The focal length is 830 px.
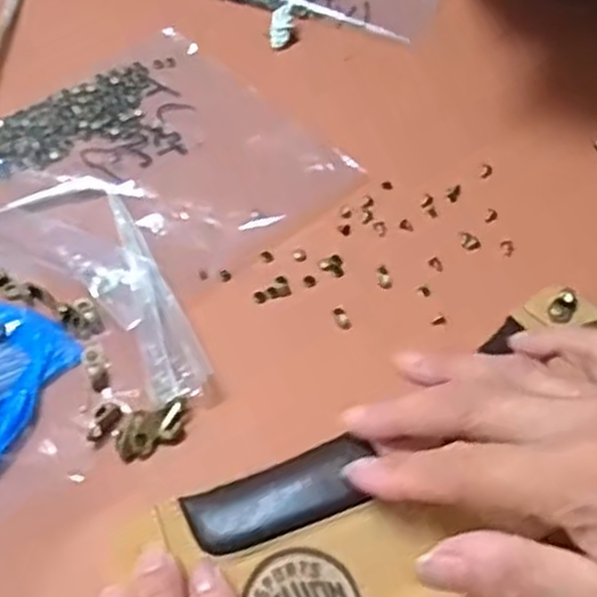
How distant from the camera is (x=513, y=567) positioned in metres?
0.240

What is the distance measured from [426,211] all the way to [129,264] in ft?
0.464

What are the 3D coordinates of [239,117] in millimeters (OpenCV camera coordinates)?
(-31, -94, 427)

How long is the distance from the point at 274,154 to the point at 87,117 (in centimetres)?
9.9

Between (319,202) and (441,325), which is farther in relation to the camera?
(319,202)

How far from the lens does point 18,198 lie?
0.384 meters

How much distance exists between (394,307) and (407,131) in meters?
0.110

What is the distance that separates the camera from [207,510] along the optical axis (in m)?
0.299

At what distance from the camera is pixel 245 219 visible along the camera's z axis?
1.272ft

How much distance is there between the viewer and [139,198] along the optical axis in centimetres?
38.3

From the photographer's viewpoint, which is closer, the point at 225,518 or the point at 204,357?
the point at 225,518

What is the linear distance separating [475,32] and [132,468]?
1.029ft

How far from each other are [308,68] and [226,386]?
203 millimetres

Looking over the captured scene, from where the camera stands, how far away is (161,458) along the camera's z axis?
1.033 ft

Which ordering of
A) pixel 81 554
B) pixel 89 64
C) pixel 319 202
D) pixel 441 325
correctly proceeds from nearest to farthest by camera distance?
pixel 81 554
pixel 441 325
pixel 319 202
pixel 89 64

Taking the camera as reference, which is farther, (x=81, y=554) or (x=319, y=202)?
(x=319, y=202)

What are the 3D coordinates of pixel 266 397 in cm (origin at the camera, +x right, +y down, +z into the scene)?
(-1.3, 3.9, 32.9)

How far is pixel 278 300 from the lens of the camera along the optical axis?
0.361 meters

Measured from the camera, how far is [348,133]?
1.377 ft

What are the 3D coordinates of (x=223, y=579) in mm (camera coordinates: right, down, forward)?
(-25, 94, 282)

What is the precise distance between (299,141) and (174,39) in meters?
0.105

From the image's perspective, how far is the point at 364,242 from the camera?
0.381 m

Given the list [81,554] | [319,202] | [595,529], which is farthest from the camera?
[319,202]
